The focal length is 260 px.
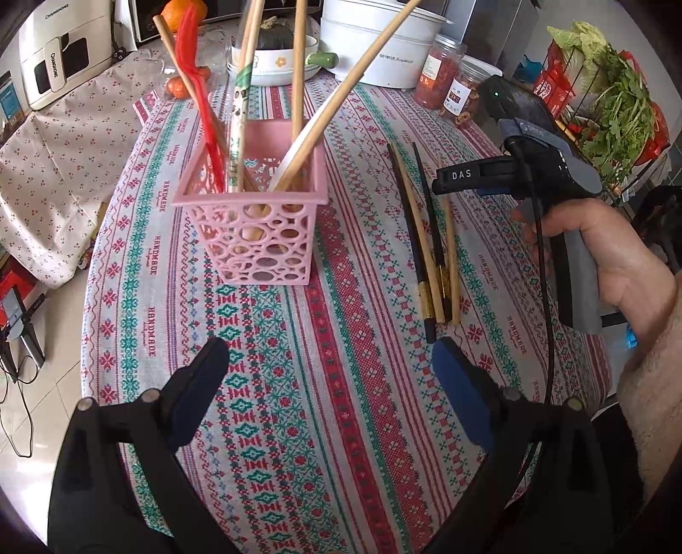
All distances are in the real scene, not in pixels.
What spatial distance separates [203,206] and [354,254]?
0.448 ft

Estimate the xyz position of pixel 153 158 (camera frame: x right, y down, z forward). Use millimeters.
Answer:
(-220, -138, 253)

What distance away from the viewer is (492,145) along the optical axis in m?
0.366

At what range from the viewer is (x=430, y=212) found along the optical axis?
255 millimetres

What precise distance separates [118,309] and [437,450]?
280mm

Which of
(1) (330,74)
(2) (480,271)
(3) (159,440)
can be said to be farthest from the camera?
(1) (330,74)

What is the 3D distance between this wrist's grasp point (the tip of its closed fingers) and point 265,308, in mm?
78

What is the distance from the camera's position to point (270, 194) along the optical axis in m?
0.114

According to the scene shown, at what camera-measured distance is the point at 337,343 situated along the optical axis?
186mm

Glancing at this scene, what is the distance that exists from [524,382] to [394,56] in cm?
48.7

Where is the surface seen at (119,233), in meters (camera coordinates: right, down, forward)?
(-0.214, -0.036, 0.204)

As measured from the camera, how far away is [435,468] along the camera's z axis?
13.9cm

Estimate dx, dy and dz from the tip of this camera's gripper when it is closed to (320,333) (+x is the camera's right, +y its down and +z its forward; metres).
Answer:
(-0.006, 0.013, 0.057)

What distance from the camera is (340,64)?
36.4 cm

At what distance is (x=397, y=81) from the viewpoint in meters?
0.373

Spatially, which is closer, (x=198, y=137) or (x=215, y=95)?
(x=198, y=137)

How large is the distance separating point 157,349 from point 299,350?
11.2cm

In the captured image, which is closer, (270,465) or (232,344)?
(270,465)

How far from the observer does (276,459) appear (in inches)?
5.50

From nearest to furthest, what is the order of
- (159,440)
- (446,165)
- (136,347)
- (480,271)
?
(159,440)
(136,347)
(480,271)
(446,165)

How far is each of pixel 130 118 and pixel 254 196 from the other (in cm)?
58.0

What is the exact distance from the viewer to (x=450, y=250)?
0.234 meters

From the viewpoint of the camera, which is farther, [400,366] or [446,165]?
[446,165]

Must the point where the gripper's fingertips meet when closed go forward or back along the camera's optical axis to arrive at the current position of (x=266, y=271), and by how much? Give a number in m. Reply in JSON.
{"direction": "forward", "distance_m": 0.052}

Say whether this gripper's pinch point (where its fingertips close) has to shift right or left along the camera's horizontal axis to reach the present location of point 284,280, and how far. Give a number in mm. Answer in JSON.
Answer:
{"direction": "left", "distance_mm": 33}

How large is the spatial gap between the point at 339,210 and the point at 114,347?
0.791ft

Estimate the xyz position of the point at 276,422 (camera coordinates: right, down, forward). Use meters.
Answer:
(-0.036, 0.104, 0.153)
